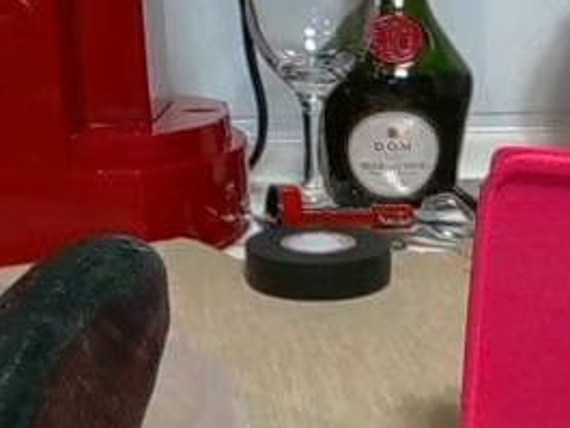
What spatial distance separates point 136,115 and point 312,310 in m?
0.160

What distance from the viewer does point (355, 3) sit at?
519mm

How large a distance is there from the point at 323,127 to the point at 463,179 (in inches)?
4.94

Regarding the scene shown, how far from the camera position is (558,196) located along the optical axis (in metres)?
0.187

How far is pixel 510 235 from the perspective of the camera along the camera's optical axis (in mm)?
197

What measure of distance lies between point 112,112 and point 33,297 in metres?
0.396

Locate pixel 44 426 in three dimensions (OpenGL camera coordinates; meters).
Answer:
(-0.018, -0.016, -0.068)

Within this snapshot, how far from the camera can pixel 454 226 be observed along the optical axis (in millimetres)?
488

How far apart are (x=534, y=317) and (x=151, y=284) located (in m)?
0.121

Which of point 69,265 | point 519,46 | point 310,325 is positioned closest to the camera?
point 69,265

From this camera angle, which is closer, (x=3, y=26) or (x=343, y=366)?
(x=343, y=366)

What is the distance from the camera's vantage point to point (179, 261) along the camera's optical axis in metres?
0.436

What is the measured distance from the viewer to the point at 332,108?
53.7cm

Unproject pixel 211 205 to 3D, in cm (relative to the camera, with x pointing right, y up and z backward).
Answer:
(-3.9, 0.5, -48.2)

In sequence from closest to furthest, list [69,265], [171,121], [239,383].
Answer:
[69,265] → [239,383] → [171,121]

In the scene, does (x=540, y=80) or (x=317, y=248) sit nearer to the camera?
(x=317, y=248)

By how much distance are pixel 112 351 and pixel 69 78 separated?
376 mm

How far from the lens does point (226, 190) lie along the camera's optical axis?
0.496 meters

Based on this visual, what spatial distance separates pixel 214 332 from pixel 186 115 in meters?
0.192

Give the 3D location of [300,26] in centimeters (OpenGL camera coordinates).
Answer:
(0.9, 11.1, -51.5)

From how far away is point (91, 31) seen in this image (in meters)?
0.454

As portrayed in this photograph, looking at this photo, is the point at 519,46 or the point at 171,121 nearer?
the point at 171,121

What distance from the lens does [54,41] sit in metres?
0.428
